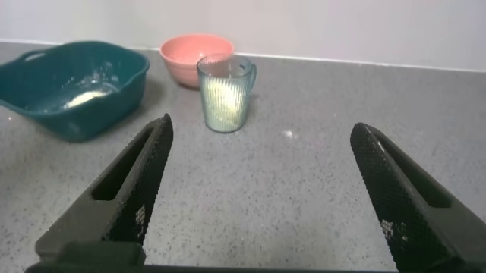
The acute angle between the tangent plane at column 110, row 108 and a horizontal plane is 68 deg.
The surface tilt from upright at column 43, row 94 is 26 deg.
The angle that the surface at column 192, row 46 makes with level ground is 66 deg.
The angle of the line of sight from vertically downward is 48 deg.
